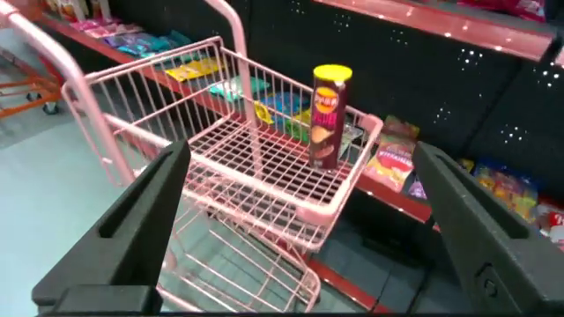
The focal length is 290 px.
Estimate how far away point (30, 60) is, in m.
2.094
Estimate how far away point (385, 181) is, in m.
0.760
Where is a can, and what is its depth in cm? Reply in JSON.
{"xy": [328, 114], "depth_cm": 54.3}
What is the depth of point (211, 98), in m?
0.970
